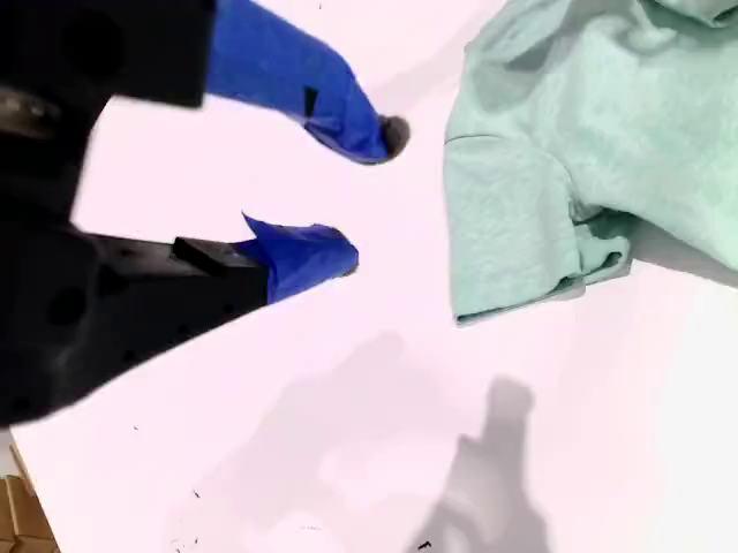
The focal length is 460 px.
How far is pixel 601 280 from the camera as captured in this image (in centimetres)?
14.2

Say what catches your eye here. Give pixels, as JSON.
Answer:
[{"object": "sleeve", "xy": [519, 220]}]
